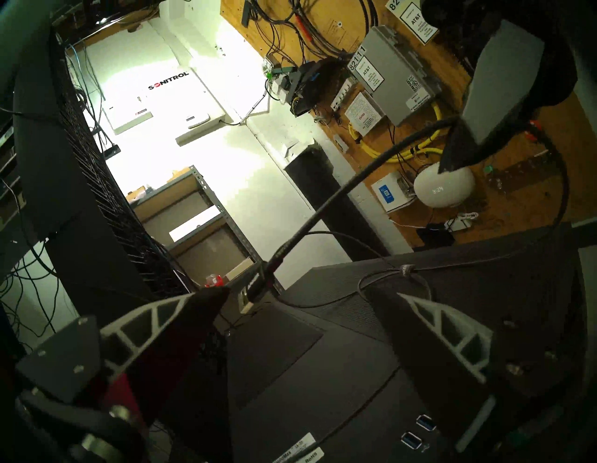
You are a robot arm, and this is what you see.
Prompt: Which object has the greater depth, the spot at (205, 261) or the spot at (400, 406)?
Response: spot at (205, 261)

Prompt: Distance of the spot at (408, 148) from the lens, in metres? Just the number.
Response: 1.11

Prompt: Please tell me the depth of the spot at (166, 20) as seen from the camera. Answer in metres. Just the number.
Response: 1.86

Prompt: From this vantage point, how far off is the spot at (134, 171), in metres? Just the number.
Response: 1.59

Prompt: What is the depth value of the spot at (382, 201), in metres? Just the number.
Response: 1.38

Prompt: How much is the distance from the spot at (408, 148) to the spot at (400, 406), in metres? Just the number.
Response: 1.23

